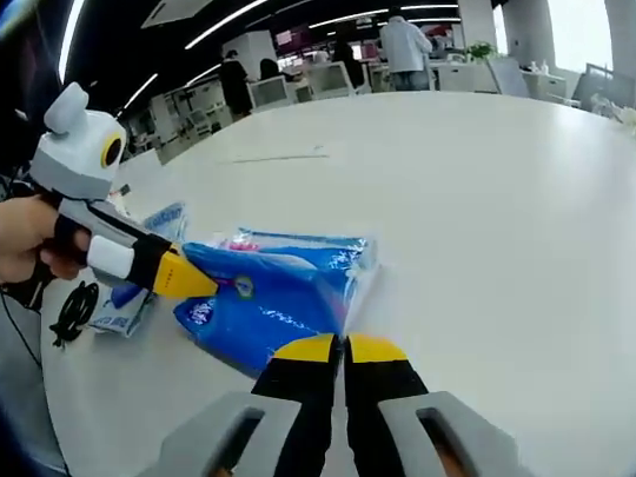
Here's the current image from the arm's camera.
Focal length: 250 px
**Question:** Which of these two is further from the camera: the point at (270, 20), the point at (252, 125)? Use a full sentence.
**Answer:** Checking the point at (270, 20) against the point at (252, 125), the farther from the camera turns out to be the point at (270, 20).

**Question:** Which of these two is further from the camera: the point at (454, 200), the point at (298, 78)? Use a full sentence.
**Answer:** Checking the point at (454, 200) against the point at (298, 78), the farther from the camera turns out to be the point at (298, 78).

**Question:** Which of these two is further from the camera: the point at (289, 218), the point at (534, 271)? Use a full sentence.
**Answer:** Checking the point at (289, 218) against the point at (534, 271), the farther from the camera turns out to be the point at (289, 218).

**Question:** Compute the depth of the point at (464, 114) in camera coordinates. Use a full sentence.
**Answer:** The estimated depth of the point at (464, 114) from the camera is 42 cm.

